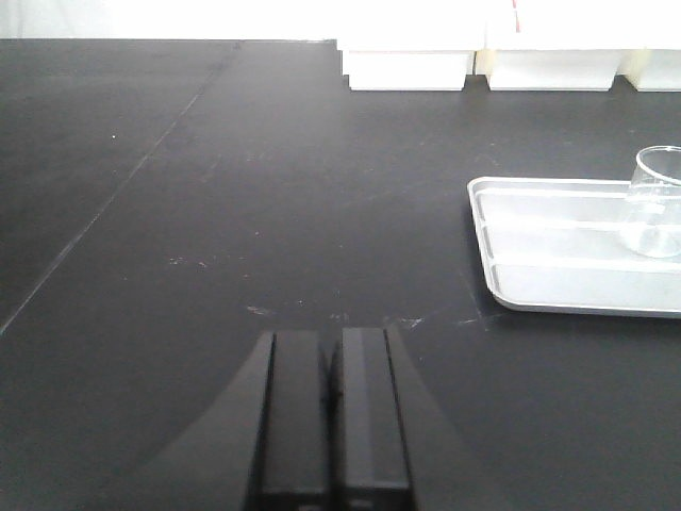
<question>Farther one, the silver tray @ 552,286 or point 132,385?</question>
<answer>the silver tray @ 552,286</answer>
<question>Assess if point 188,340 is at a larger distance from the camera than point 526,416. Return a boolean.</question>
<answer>true</answer>
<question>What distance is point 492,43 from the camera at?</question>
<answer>21.6 inches</answer>
